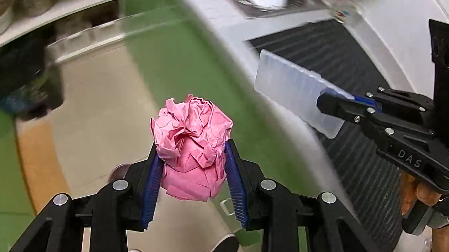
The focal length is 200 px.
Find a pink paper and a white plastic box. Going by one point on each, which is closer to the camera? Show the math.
Pink paper: pixel (190, 131), depth ~ 10.9 cm
White plastic box: pixel (293, 86), depth ~ 17.6 cm
Compare the depths: 10.9 < 17.6
Answer: pink paper
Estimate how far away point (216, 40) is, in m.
0.380
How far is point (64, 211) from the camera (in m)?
0.058
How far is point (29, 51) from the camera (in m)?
0.789
